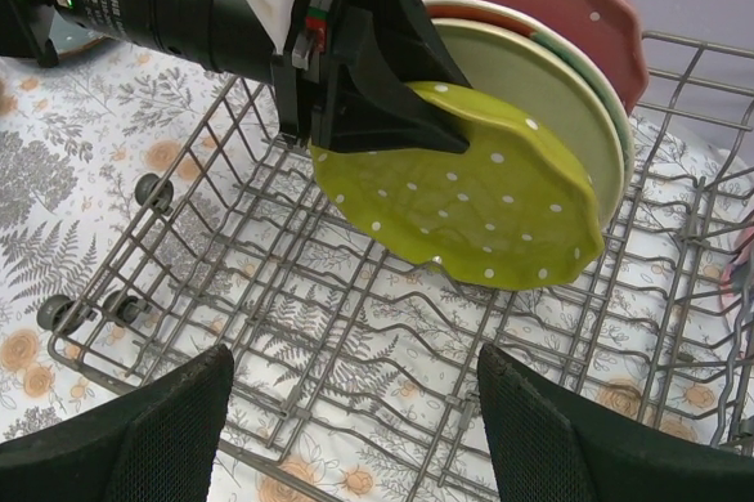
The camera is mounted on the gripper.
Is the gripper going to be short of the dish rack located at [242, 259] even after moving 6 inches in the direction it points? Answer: yes
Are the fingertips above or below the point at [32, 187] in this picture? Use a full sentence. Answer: In the picture, the fingertips are below the point at [32, 187].
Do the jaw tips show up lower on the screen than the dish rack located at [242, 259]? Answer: Yes.
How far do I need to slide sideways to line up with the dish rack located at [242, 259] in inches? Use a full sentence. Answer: Laterally, the dish rack located at [242, 259] lies away from the gripper tips by 4.2 inches to the left.
